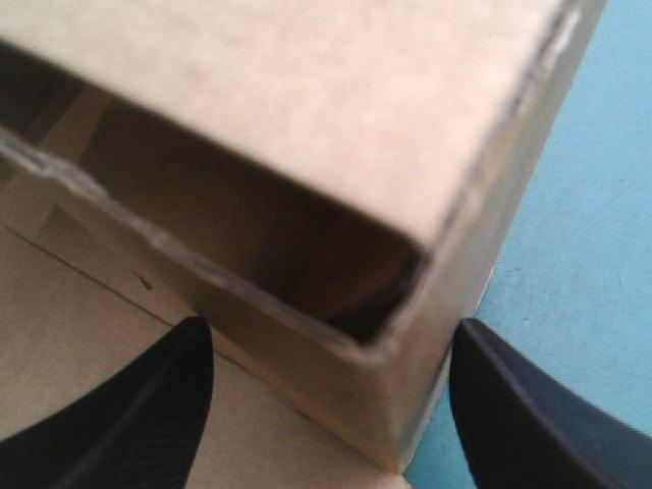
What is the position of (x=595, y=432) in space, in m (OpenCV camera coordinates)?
(0.040, 0.031, 0.074)

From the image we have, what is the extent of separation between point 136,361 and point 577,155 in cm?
24.8

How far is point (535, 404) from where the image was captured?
8.2cm

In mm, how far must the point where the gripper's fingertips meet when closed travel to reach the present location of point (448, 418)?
115

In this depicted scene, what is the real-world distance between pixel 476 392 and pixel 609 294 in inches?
6.29

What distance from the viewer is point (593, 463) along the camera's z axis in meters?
0.07

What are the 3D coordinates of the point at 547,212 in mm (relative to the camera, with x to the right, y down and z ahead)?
(111, -4, 253)

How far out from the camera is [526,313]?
0.755 feet

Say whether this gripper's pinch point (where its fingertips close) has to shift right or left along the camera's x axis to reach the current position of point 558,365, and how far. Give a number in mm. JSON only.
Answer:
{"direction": "right", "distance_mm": 99}

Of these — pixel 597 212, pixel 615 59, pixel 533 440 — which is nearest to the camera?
pixel 533 440

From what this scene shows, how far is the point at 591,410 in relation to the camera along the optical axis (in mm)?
81

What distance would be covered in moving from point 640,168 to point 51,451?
28.1cm

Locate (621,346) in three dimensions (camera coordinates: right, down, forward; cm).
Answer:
(12.8, 5.4, 21.8)

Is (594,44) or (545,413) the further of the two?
(594,44)

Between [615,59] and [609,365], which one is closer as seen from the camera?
[609,365]

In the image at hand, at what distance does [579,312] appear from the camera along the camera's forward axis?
228 millimetres

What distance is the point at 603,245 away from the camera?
0.24 m

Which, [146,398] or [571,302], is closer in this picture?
[146,398]

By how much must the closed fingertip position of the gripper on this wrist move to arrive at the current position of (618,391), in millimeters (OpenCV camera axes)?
(120, 39, 88)

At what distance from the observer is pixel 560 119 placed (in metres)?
0.28

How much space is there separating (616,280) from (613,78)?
125 mm

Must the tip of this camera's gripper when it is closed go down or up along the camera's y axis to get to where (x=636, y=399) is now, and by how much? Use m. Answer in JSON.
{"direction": "down", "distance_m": 0.041}

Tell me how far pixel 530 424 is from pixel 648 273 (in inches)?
7.54

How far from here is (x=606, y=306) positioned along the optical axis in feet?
0.75

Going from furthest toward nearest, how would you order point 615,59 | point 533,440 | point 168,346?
point 615,59 → point 168,346 → point 533,440

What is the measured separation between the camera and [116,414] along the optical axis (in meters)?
0.08
